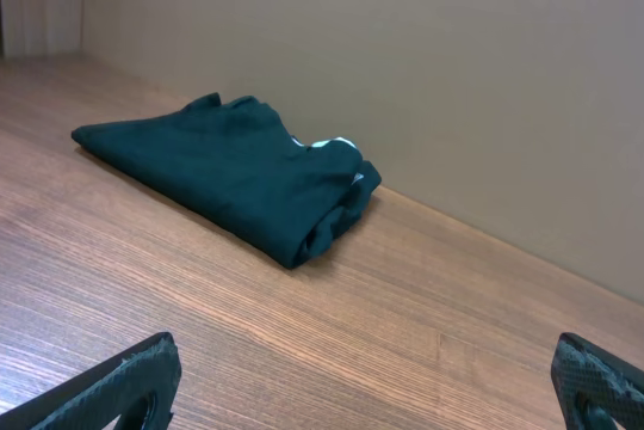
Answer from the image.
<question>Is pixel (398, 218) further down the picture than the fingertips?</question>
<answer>No.</answer>
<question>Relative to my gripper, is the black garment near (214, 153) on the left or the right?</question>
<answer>Left.</answer>
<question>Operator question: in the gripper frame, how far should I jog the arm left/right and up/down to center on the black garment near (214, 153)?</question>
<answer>Left by 174 mm; down by 55 mm.</answer>
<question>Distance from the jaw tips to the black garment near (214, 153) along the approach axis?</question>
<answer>~347 mm.</answer>
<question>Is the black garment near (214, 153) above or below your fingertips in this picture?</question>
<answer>Above.</answer>
